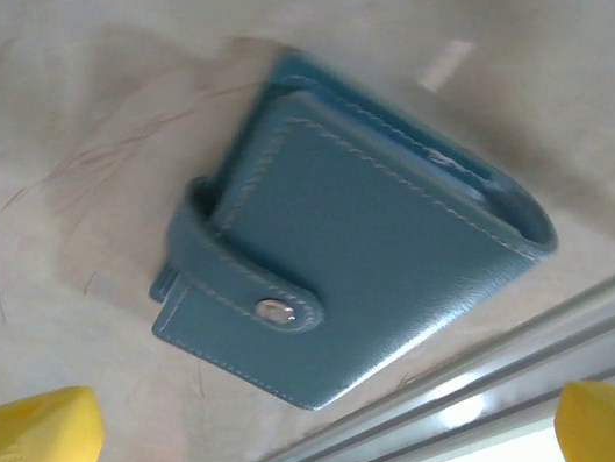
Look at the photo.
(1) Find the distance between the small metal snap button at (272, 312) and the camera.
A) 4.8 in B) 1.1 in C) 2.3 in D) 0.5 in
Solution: A
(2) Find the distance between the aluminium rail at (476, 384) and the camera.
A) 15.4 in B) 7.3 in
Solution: B
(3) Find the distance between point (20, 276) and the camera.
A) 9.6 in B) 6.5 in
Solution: B
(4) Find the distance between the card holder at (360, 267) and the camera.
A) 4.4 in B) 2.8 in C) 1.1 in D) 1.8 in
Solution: A
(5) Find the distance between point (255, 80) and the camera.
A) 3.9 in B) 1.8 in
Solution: A
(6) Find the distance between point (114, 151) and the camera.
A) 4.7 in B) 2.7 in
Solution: A
